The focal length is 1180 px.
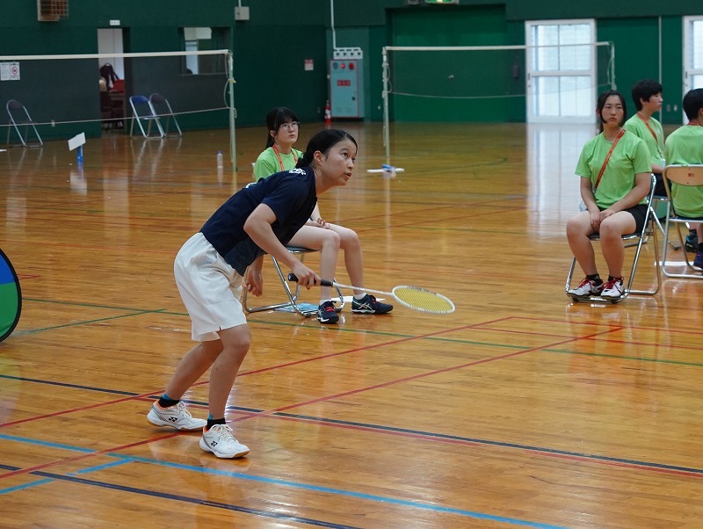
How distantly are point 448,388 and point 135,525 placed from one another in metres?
2.07

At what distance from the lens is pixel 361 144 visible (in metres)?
22.2

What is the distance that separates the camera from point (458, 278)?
27.5ft

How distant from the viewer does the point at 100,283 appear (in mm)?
8484

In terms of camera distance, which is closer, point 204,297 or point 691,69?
point 204,297

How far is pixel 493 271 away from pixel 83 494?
5.04 meters

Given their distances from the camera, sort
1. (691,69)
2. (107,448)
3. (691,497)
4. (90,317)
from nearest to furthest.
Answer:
1. (691,497)
2. (107,448)
3. (90,317)
4. (691,69)

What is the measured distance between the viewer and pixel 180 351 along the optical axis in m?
6.29

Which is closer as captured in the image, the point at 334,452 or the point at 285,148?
the point at 334,452

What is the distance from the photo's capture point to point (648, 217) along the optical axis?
7680 millimetres

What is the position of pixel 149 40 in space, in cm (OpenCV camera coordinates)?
(-456, -505, 2659)

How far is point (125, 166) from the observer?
18.8 metres

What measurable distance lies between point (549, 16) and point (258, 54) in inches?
279

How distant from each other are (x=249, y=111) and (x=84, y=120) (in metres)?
5.72

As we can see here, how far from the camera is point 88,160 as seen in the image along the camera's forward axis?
66.1 ft

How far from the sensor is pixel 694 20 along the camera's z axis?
82.5 ft

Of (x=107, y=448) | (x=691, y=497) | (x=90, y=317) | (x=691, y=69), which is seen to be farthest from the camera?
(x=691, y=69)

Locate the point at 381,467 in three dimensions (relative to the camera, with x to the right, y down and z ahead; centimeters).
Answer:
(11, 74, 432)

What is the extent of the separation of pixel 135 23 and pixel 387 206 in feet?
49.6

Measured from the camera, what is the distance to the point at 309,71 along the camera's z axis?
30.3 metres

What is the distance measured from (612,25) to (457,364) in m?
21.7

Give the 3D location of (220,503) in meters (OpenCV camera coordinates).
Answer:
(-0.44, 0.80, 3.96)

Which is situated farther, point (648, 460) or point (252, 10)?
point (252, 10)
